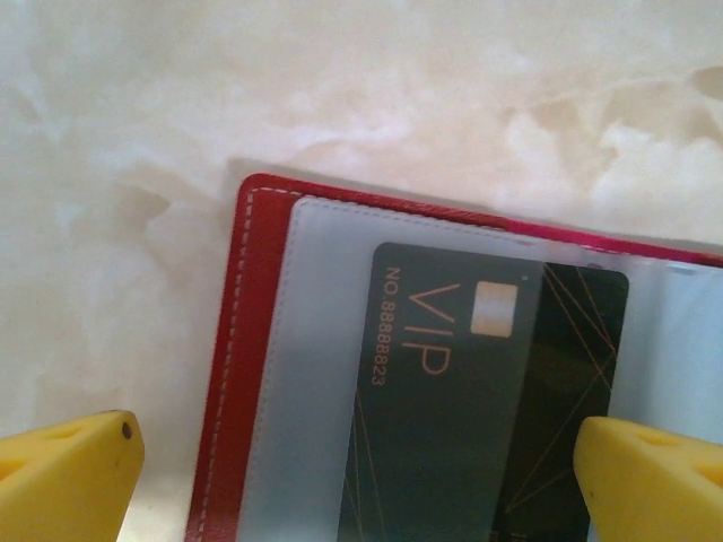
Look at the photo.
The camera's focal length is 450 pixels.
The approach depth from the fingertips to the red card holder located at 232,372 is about 0.009 m.
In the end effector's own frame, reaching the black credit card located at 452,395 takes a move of 0.020 m to the right, 0.008 m up and 0.004 m forward.
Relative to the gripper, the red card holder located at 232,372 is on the left.
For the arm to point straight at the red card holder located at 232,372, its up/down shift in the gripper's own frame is 0.010 m up.
